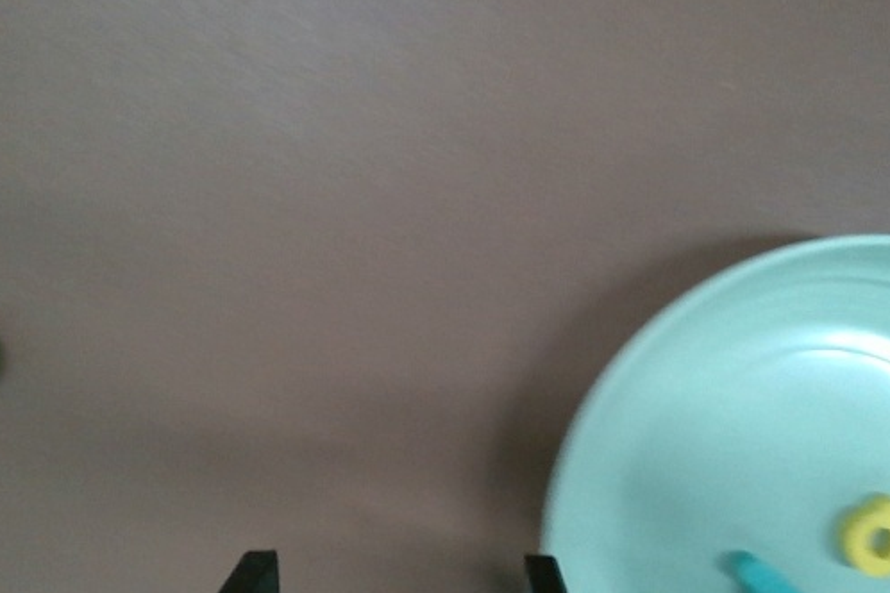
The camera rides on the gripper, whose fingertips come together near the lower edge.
Vertical misalignment, gripper frame, to the green plate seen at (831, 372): how much and which way? -> up by 4.0 cm
Which way should the end effector shift to line up with the green plate, left or right? -> right
Distance from the jaw tips to the green plate along the approach axis? -> approx. 7.6 cm
